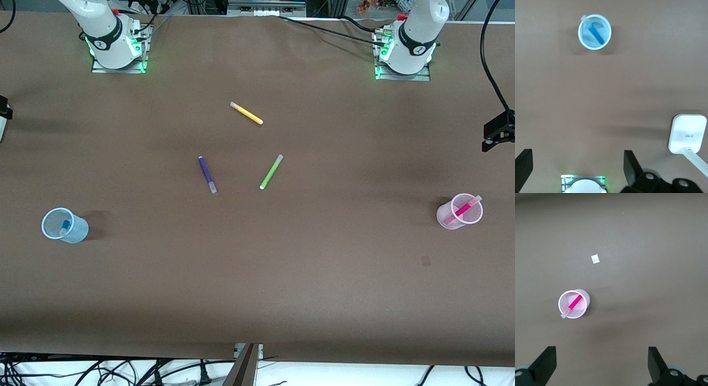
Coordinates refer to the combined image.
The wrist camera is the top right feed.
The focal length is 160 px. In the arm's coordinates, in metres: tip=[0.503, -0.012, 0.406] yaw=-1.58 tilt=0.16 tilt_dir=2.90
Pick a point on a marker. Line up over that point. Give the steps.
Marker: pixel (597, 34)
Spot straight below the gripper: (589, 83)
Error right in the picture: about 0.027 m
Error up in the picture: about 0.156 m
Picture right, in the arm's axes = (cos(yaw), sin(yaw)) = (cos(-1.58), sin(-1.58)) = (-0.009, -1.000)
Picture up, in the arm's axes = (-sin(yaw), cos(yaw)) = (1.000, -0.009)
Move = error right * picture right + error up * picture up = 0.027 * (-0.009, -1.000) + 0.156 * (1.000, -0.009) = (0.156, -0.028) m
Target = tip + move = (0.503, -0.012) + (0.156, -0.028) = (0.659, -0.040) m
Length of the move = sqrt(0.156^2 + (-0.028)^2) = 0.158 m
Lined up before moving (within 0.02 m)? 0.158 >= 0.02, so no
